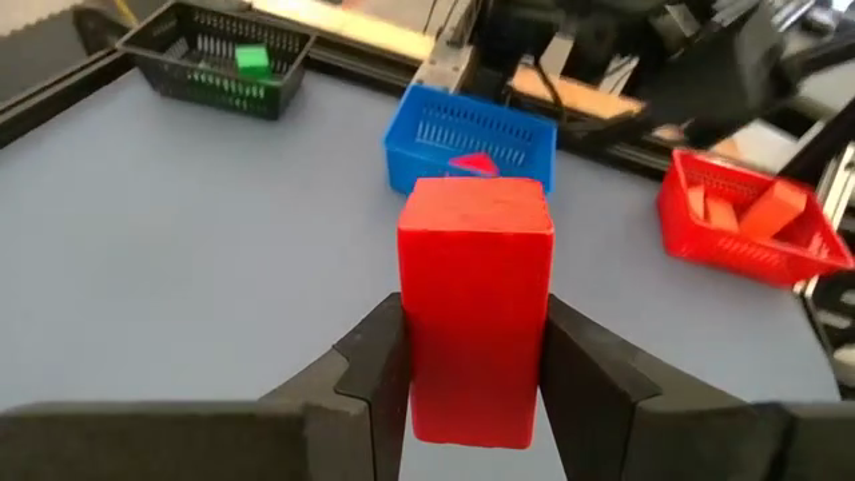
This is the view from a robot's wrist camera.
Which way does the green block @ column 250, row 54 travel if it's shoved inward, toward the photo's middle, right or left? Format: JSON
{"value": "right"}
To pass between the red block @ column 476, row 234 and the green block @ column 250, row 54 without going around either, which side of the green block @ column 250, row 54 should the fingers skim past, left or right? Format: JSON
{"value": "right"}
